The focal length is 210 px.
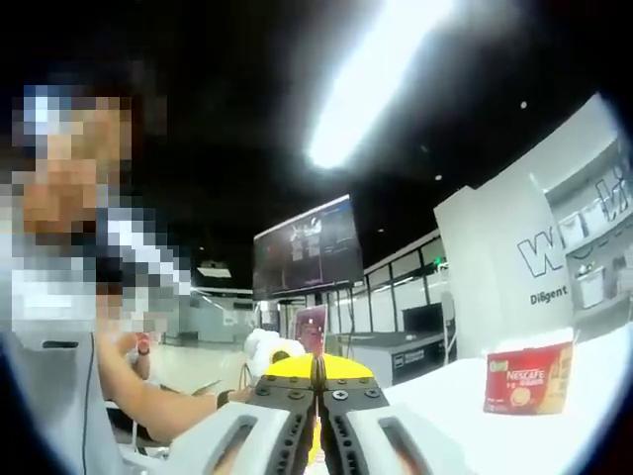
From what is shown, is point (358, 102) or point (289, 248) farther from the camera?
point (358, 102)

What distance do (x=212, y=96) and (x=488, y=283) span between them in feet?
11.356

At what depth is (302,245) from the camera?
0.875m

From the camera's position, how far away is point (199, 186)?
7.390 ft

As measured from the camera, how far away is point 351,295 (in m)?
5.644

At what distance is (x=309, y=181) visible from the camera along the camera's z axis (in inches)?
92.67

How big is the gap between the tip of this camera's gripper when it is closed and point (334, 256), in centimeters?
64.5

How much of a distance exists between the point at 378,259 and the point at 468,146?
330.7cm

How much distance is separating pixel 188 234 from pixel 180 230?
0.576 feet

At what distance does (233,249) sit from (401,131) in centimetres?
342.8

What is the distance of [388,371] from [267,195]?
8.400 ft

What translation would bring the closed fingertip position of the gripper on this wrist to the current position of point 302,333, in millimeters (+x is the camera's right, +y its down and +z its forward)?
(-81, 288, 757)

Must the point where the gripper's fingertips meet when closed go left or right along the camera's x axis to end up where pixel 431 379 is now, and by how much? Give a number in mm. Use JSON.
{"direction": "right", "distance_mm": 480}

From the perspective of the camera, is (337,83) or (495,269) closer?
(337,83)

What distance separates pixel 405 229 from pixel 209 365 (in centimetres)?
448.4

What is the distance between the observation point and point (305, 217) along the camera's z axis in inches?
35.37

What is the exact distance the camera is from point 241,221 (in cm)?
302.1

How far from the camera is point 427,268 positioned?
12.060 ft

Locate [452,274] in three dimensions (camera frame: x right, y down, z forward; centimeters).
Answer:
(182.9, 24.7, 242.3)

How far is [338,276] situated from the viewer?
0.741 metres

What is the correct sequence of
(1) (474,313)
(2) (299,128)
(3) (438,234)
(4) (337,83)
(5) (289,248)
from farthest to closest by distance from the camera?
(3) (438,234) → (1) (474,313) → (2) (299,128) → (4) (337,83) → (5) (289,248)

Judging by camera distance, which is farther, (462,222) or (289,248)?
(462,222)

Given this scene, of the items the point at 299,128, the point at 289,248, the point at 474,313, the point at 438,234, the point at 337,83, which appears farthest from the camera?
the point at 438,234

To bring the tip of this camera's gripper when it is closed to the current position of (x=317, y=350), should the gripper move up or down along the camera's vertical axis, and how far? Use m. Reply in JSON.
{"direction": "down", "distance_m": 0.291}

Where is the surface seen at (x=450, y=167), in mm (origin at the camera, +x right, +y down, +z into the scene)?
(1604, -1074, 1999)

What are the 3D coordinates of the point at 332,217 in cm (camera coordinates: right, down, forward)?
(5.8, -15.3, 80.8)

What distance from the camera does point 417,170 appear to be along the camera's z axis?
214.1 cm
